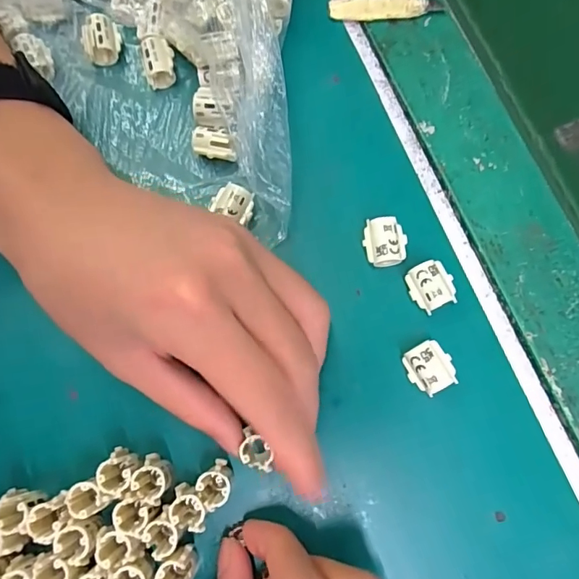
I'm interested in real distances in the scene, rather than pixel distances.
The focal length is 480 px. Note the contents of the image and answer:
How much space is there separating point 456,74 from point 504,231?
0.09m

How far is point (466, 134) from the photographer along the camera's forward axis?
249mm

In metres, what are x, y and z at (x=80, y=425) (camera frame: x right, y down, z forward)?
(-0.097, 0.064, 0.222)

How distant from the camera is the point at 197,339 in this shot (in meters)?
0.16

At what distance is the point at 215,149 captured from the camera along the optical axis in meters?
0.24

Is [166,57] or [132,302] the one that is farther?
[166,57]

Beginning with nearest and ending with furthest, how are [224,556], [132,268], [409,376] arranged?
1. [132,268]
2. [224,556]
3. [409,376]

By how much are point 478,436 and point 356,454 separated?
0.184ft

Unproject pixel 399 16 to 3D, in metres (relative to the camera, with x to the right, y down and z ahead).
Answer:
(0.060, -0.149, 0.260)

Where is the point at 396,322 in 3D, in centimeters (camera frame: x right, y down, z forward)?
(5.1, 1.6, 22.8)

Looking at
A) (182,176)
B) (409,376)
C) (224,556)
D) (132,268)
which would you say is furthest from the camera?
(182,176)

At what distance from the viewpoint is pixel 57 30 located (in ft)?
0.83

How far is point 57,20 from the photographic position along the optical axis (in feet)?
0.84

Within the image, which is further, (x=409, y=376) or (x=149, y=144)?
(x=149, y=144)

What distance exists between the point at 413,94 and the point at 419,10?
50 millimetres

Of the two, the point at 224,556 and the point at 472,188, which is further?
the point at 472,188

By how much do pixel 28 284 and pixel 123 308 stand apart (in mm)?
58

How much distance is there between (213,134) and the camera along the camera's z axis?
23.7 cm

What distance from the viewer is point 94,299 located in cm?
16.9

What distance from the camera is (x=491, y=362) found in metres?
0.22

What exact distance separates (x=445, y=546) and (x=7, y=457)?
0.20 m

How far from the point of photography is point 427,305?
22.4 centimetres

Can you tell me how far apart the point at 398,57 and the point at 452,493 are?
0.731ft
